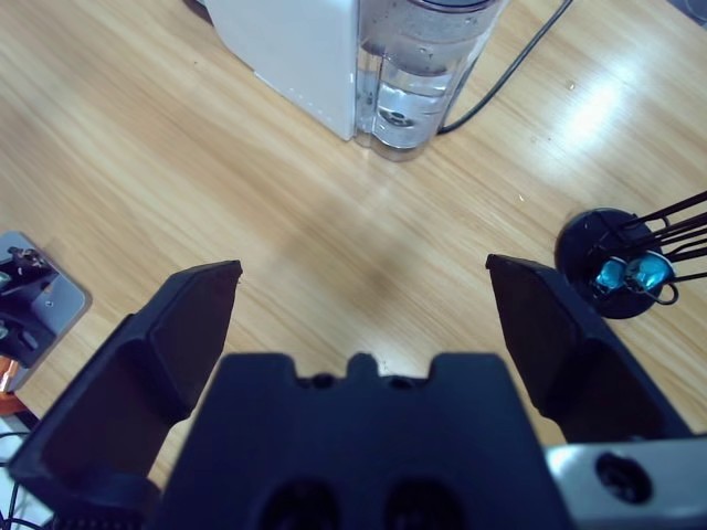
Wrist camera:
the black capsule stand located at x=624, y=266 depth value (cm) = 28.0
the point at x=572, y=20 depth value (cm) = 37.1
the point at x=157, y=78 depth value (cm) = 33.7
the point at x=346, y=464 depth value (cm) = 4.3
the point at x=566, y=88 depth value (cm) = 35.6
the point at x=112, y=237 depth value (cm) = 30.9
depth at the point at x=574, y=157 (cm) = 34.4
